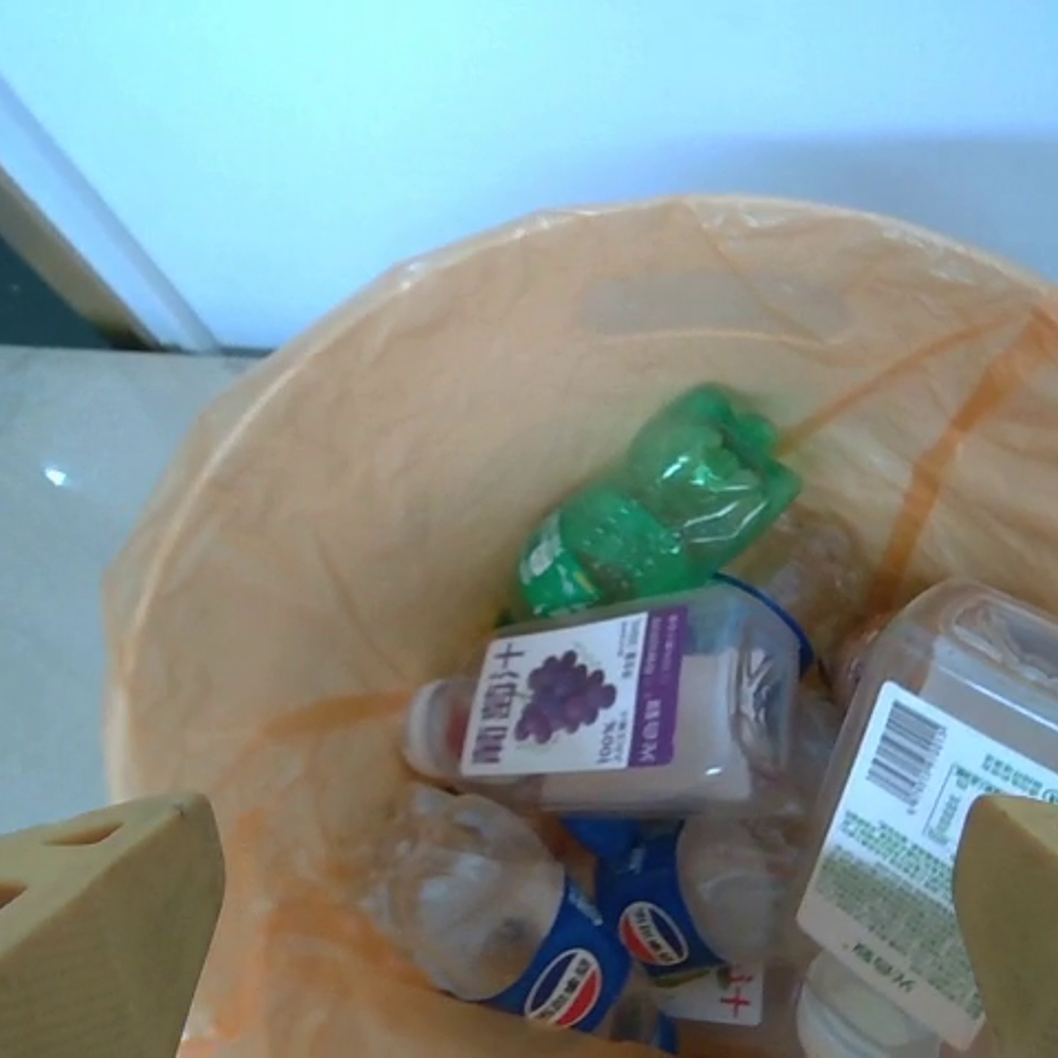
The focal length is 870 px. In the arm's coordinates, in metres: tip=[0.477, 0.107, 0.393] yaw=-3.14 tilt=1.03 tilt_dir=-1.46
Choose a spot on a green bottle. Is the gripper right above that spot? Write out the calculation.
Green bottle: at (697, 486)
Spot straight below the gripper: (715, 990)
Offset right in the image: about 0.010 m (as if seen from straight overhead; perspective puts the point's pixel left of the landing spot)
Offset up in the image: about 0.148 m
Image right, in the arm's axes = (cos(yaw), sin(yaw)) = (cos(-3.14), sin(-3.14)) = (-1.000, -0.002)
Image up, in the arm's axes = (-sin(yaw), cos(yaw)) = (0.002, -1.000)
Move = offset right * image right + offset up * image up = 0.010 * (-1.000, -0.002) + 0.148 * (0.002, -1.000) = (-0.010, -0.148) m
Goal = tip + move = (0.477, 0.107) + (-0.010, -0.148) = (0.467, -0.041) m
Length of the move = sqrt((-0.010)^2 + (-0.148)^2) = 0.148 m
Lined up (within 0.02 m)? 0.148 >= 0.02, so no
